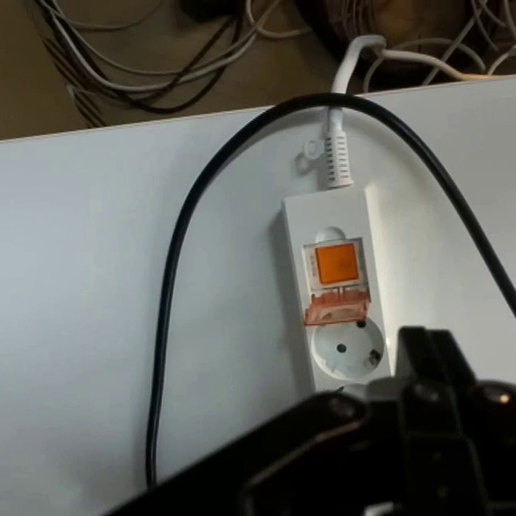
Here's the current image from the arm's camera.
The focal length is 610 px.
What does the white adapter near [332, 216] measure across? [millimeters]

44

If I'm looking through this camera, how far away is the orange square? [millimeters]

324

From the image, estimate how long the white adapter near [332, 216] really is. [millimeters]

106

Looking at this photo, what's the depth of the white adapter near [332, 216]? [millimeters]

317

